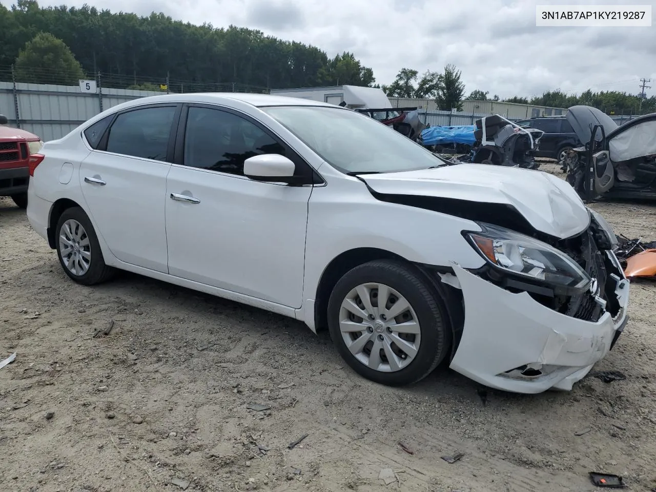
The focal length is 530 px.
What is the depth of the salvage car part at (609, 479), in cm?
240.6
